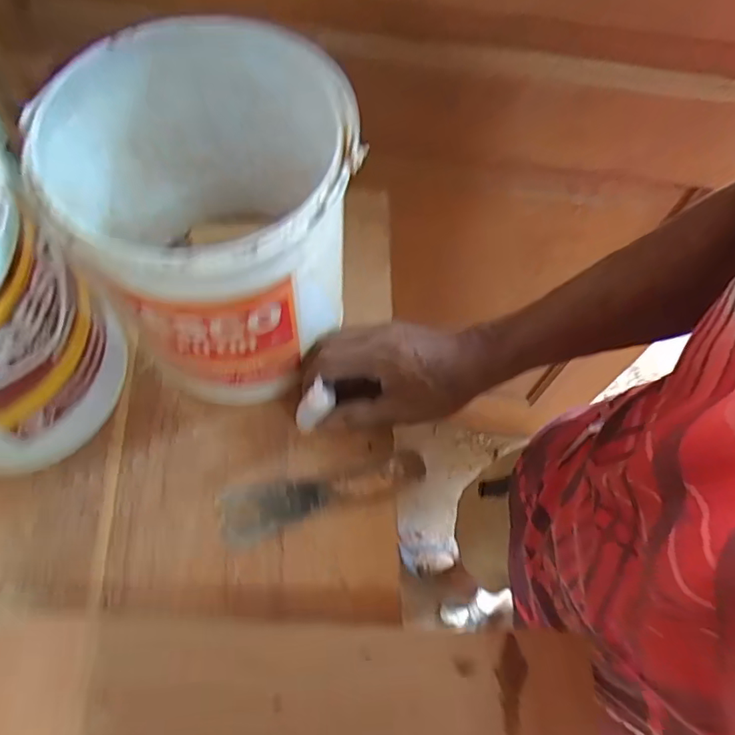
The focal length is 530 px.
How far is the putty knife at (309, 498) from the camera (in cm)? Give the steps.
Edges: (221, 520), (425, 470)
Actual size parallel to the image plane: about 16.5 cm
Size in pixels = sqrt((425 - 221)^2 + (520 - 470)^2) = 210 px
Depth = focal length * actual size / size in pixels = 530 * 16.5 / 210 = 41.6 cm
